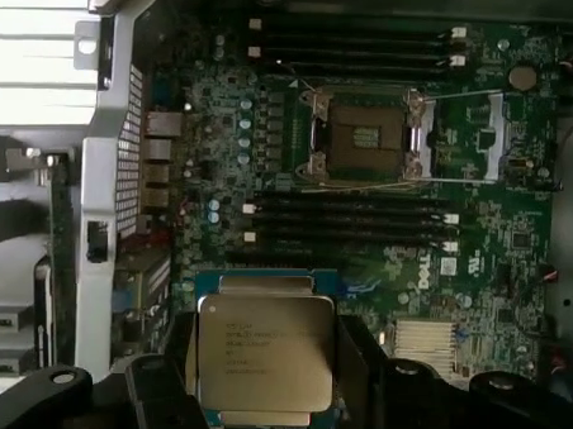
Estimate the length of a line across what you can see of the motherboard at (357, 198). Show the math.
Physical size ≈ 29.2 cm
Edge pixels: (168, 192), (550, 205)
Apparent size = √((550 - 168)² + (205 - 192)²) = 382 px
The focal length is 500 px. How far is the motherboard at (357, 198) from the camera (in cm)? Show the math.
Distance from the camera = focal length × physical size / apparent size = 500 × 29.2 / 382 = 38.2 cm
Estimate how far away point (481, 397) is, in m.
0.097
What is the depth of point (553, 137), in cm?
37.5
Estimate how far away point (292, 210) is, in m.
0.381
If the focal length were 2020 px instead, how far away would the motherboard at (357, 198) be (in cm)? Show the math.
Distance from the camera = focal length × physical size / apparent size = 2020 × 29.2 / 382 = 154.4 cm
